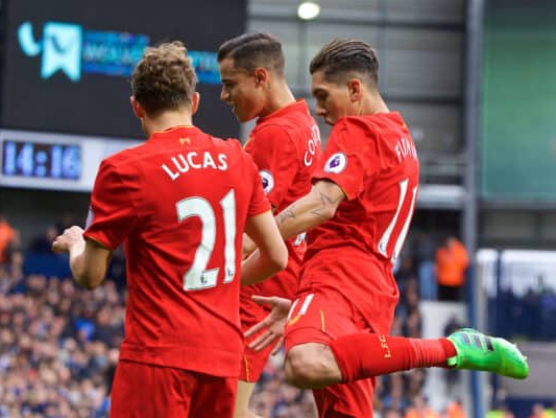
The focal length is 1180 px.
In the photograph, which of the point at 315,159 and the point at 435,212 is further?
the point at 435,212

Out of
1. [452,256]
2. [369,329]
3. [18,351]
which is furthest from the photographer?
[452,256]

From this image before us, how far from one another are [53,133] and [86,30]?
2.03m

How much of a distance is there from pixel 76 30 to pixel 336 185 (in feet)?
56.8

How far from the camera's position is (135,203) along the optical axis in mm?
4741

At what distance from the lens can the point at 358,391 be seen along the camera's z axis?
5.86m

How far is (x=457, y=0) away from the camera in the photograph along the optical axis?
28369 mm

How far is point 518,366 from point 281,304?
4.05 feet

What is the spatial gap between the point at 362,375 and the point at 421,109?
2330 cm

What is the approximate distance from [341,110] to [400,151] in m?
0.37

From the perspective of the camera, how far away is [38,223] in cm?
2486

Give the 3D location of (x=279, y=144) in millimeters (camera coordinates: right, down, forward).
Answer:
(6, -342, 6305)

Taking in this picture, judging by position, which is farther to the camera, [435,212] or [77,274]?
[435,212]

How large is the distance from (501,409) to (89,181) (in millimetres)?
10590

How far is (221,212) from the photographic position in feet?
16.0

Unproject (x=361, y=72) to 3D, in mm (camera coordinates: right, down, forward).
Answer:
(425, -693, 6020)

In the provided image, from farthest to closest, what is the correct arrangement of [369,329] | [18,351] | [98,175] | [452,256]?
[452,256], [18,351], [369,329], [98,175]

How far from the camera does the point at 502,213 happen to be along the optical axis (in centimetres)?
2778

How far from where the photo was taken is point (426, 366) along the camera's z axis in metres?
5.76

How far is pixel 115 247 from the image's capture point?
189 inches

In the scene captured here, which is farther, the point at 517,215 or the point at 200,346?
the point at 517,215

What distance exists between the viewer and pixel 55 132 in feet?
72.5

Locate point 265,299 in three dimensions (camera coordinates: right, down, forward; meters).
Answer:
(-0.06, 0.46, 6.01)
